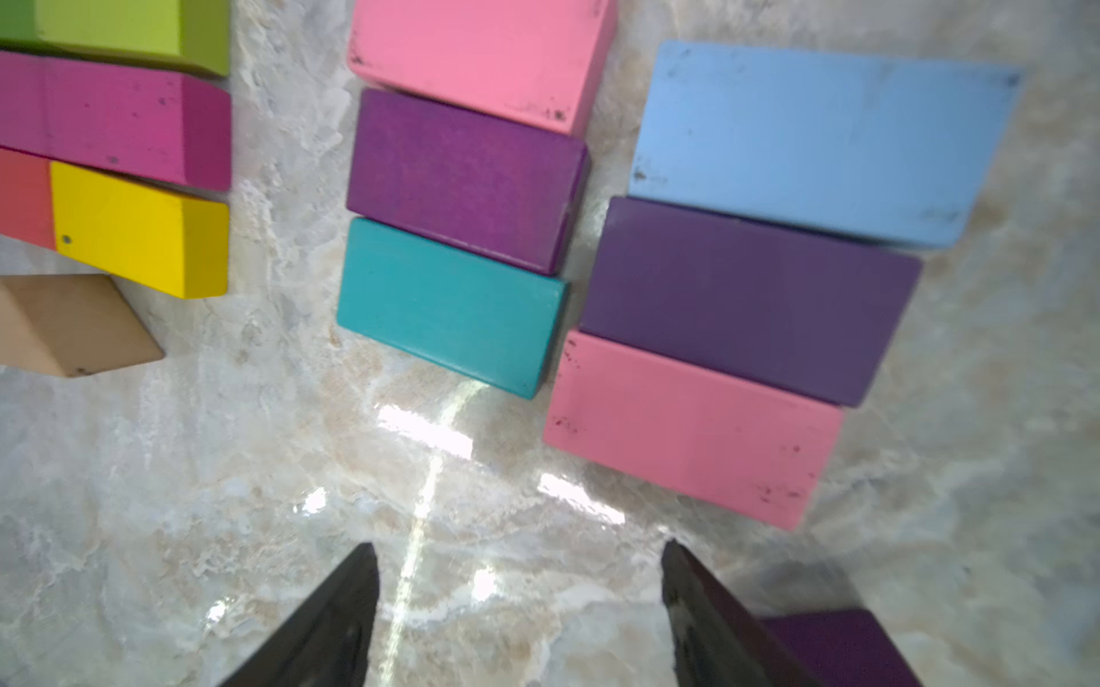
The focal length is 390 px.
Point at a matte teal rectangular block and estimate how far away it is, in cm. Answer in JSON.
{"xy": [437, 301], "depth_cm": 10.0}
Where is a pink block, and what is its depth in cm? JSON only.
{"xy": [727, 439], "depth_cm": 8.7}
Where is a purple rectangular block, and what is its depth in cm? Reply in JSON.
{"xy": [777, 306], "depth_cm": 8.0}
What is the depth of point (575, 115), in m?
0.084
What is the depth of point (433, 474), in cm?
12.7
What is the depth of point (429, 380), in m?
0.121
